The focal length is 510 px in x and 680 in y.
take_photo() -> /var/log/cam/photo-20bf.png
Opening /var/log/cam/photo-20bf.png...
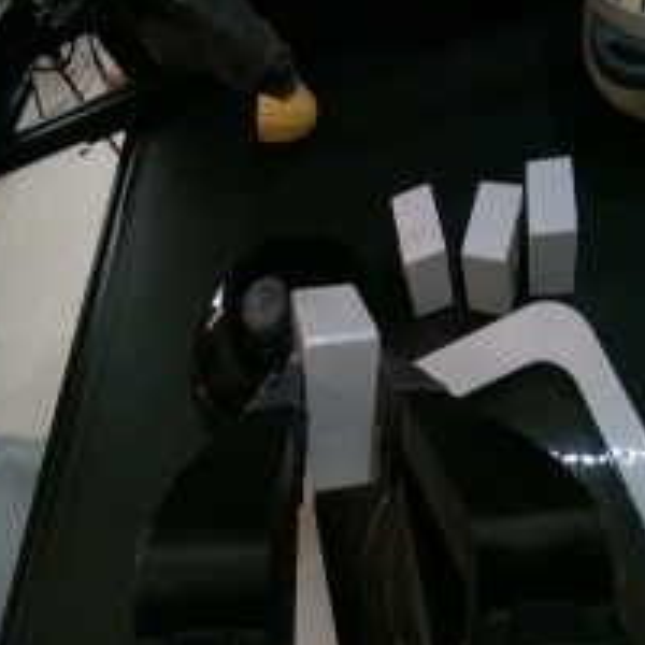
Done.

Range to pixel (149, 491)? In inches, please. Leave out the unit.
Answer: 10.9
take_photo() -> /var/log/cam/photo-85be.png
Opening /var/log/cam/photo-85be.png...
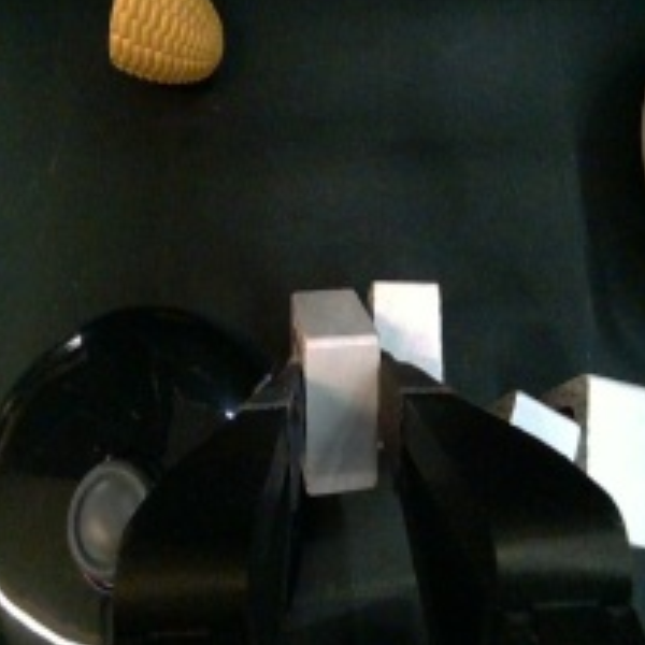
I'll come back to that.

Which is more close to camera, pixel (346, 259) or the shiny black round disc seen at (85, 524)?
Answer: shiny black round disc seen at (85, 524)
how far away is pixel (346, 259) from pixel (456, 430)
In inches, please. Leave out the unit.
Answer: 4.3
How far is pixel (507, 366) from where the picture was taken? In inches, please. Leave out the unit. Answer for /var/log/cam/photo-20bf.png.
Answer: 9.5
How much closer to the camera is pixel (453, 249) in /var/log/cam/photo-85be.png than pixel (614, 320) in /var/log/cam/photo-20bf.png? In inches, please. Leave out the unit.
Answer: 1.5
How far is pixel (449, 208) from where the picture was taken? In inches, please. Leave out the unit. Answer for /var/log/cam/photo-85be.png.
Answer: 8.2
